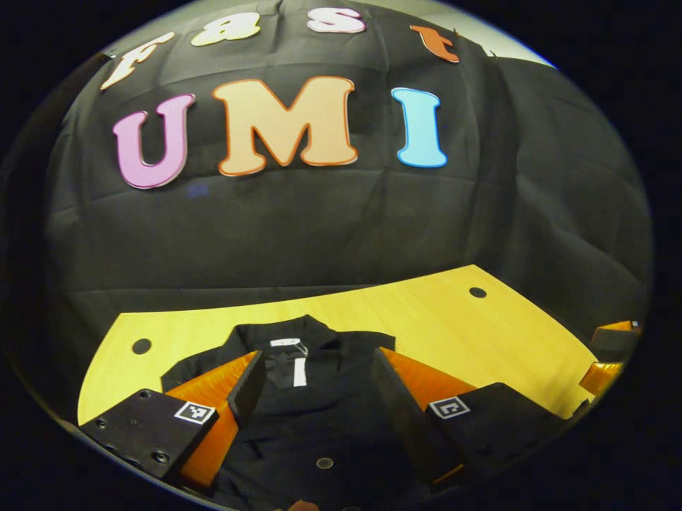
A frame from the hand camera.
How much larger is the depth of the spot at pixel x=381, y=114 than that of the black garment @ x=316, y=425? (Unit: metres) Return JSON.
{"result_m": 0.250}
Measure the spot at pixel x=381, y=114 to the yellow table @ x=487, y=341, straight line. (Unit: metres) Return JSON.
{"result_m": 0.626}
How far apart, point to point, are the spot at pixel x=181, y=300 and the black garment @ x=316, y=425? (Unit: metres) Return JSON.
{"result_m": 0.580}
